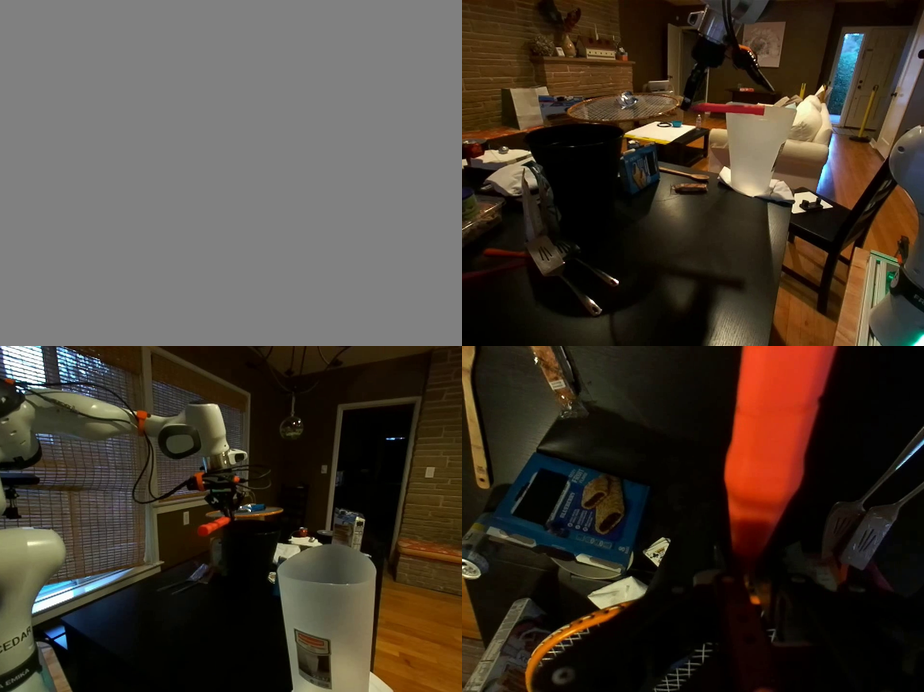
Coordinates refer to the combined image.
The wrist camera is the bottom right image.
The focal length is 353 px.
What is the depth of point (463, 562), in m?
0.636
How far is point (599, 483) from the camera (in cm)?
59.5
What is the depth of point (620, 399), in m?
0.515
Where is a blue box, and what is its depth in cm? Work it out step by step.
Pixel: (578, 509)
Edges: (507, 492), (637, 534)
Size in pixels = √((637 − 507)² + (534 − 492)²) = 137 px
Actual size ≈ 20.7 cm
Depth = focal length × actual size / size in pixels = 353 × 20.7 / 137 = 53.3 cm
